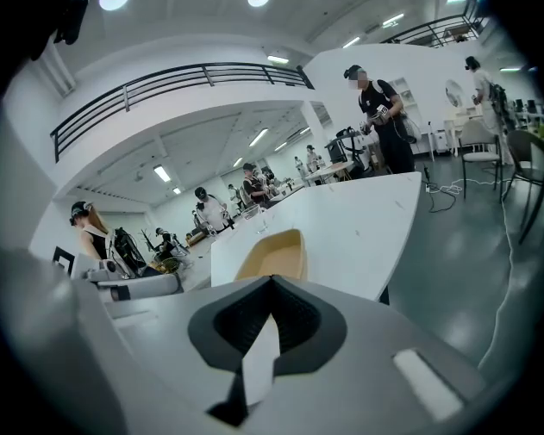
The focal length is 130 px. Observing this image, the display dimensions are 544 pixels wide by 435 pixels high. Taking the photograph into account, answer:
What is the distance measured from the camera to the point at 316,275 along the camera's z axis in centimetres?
20.8

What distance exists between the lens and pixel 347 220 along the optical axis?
11.89 inches

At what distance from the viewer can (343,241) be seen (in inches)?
9.77

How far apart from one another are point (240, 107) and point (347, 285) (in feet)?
9.91

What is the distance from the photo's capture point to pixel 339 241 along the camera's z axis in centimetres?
25.4

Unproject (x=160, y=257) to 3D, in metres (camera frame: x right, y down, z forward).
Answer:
(-3.283, 1.209, 3.092)

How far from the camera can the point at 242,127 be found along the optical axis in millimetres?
3134

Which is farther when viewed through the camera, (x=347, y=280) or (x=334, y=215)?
(x=334, y=215)

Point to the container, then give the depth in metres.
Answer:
[277,253], 0.304 metres

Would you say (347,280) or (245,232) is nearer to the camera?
(347,280)

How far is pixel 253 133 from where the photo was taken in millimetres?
3927

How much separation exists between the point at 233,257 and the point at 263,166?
5239 millimetres

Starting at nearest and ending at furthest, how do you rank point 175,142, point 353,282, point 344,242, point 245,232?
point 353,282 → point 344,242 → point 245,232 → point 175,142

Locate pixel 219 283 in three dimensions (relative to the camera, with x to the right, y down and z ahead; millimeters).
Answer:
(-138, 174, 308)

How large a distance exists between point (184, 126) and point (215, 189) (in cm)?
279.8

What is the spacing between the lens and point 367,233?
0.23 metres

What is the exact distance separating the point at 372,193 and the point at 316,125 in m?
3.41

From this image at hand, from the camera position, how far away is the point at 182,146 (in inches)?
104.62
